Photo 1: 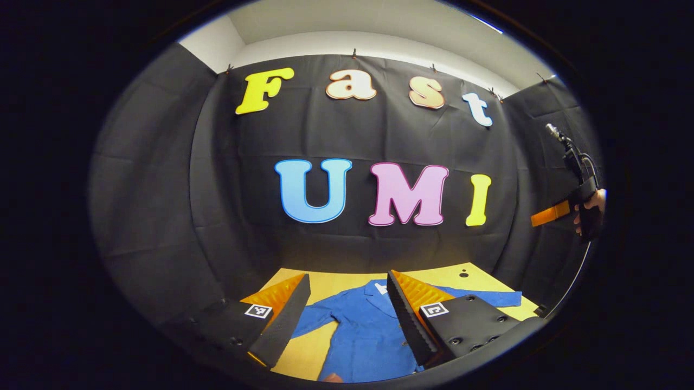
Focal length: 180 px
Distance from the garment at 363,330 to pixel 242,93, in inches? 51.6
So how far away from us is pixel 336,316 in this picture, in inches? 17.5
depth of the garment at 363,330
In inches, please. 14.9
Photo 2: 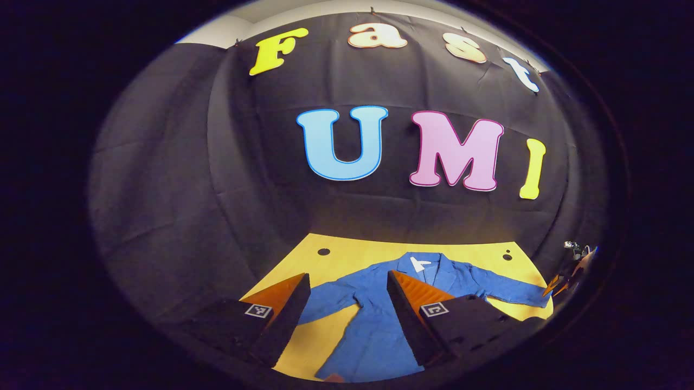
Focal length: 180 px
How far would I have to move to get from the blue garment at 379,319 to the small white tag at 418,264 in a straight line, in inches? 12.1
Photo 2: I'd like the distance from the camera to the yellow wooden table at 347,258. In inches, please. 25.0
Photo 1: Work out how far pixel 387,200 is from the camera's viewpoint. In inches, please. 28.6
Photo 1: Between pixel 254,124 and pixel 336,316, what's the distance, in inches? 39.1
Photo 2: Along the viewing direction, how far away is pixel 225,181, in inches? 26.1
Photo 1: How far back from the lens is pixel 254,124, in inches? 27.6
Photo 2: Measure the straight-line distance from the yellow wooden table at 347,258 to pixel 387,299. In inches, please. 10.3
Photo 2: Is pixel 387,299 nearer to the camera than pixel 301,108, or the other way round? pixel 387,299
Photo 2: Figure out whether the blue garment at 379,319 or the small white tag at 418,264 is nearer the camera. blue garment
